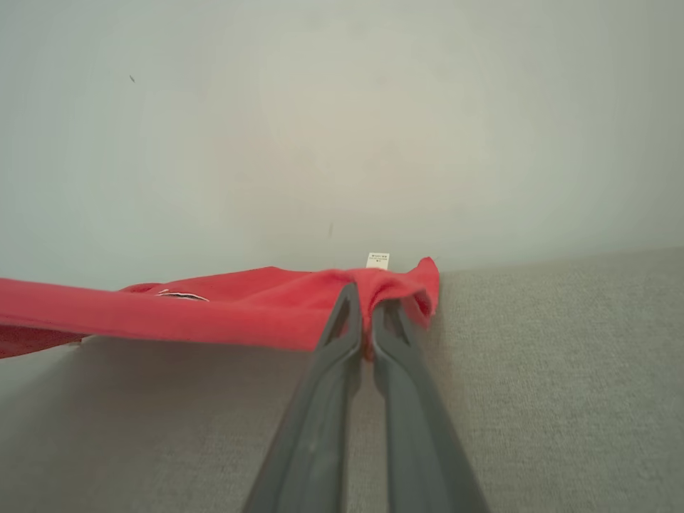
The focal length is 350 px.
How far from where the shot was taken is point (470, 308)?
276 mm

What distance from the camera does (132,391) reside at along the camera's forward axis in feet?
1.008

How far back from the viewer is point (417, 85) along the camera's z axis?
381 millimetres

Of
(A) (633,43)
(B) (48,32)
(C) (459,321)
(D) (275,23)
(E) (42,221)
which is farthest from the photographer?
(E) (42,221)

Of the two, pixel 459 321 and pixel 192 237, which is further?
pixel 192 237

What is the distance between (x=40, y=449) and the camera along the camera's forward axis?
276 mm

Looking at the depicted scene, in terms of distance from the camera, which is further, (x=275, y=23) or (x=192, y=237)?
(x=192, y=237)

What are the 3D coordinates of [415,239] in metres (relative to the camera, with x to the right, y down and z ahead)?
(0.101, -0.024, 0.466)

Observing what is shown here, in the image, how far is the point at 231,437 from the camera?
0.232 meters

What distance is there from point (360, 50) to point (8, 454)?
483mm

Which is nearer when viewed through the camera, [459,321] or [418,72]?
[459,321]

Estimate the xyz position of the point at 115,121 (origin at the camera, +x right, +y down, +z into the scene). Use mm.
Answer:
(-295, -177, 497)

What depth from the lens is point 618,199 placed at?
14.71 inches

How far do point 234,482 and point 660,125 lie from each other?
49.9cm

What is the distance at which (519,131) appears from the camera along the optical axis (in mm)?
373

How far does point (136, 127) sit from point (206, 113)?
108 mm

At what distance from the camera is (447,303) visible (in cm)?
29.0

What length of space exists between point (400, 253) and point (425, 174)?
0.375ft

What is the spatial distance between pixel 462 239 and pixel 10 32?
0.634 m

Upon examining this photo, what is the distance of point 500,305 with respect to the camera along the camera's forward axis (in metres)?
0.268

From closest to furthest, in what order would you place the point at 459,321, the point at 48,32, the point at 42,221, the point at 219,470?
the point at 219,470 < the point at 459,321 < the point at 48,32 < the point at 42,221

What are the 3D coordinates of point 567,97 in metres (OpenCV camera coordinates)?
(0.235, -0.166, 0.345)

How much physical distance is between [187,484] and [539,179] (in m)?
0.438
